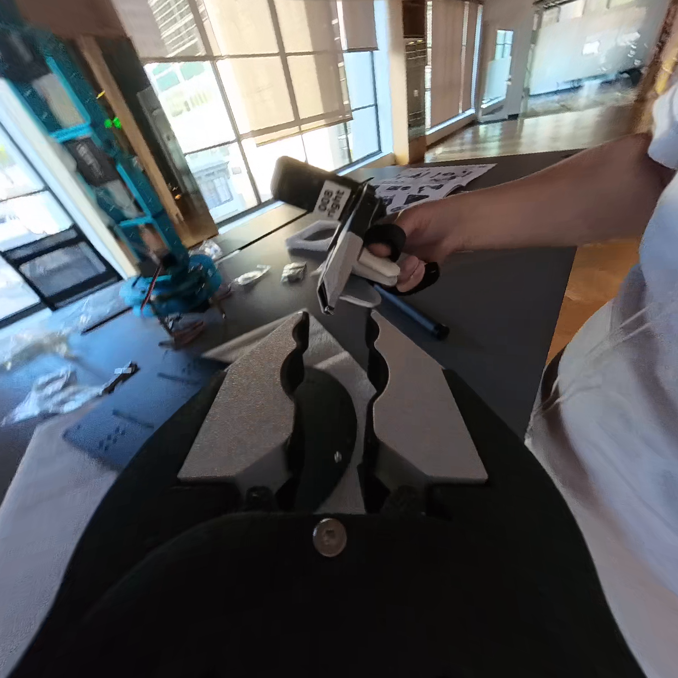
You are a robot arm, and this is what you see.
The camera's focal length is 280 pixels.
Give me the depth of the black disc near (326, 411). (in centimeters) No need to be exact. Close to 24 centimeters.
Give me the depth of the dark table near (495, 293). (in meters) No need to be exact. 0.34 meters, roughly.
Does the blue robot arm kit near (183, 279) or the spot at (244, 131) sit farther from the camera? My answer is the spot at (244, 131).
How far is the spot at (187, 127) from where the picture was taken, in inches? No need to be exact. It's roughly 128 inches from the lens.
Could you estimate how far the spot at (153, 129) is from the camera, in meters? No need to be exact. 2.52 meters or so.
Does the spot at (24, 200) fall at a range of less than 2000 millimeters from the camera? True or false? False
